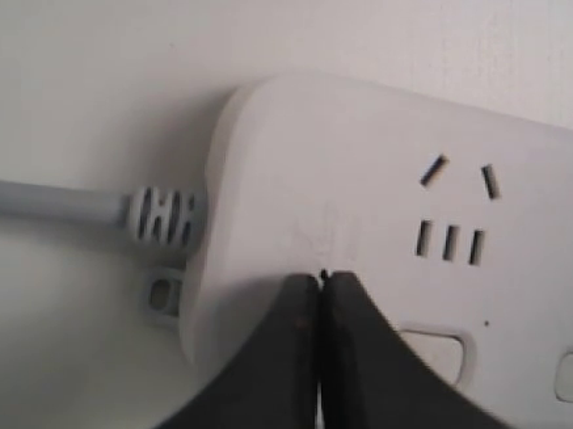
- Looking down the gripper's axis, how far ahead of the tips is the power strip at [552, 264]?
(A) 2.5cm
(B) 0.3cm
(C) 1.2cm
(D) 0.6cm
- (A) 2.5cm
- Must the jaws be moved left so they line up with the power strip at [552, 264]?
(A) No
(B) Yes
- (A) No
